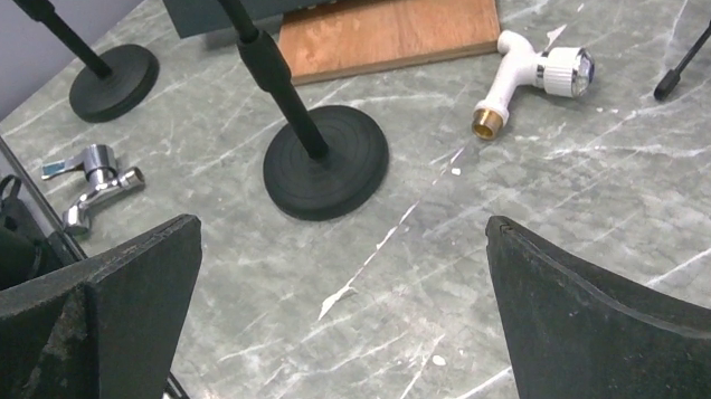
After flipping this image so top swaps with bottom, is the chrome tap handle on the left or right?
left

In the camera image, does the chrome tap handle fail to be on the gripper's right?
yes

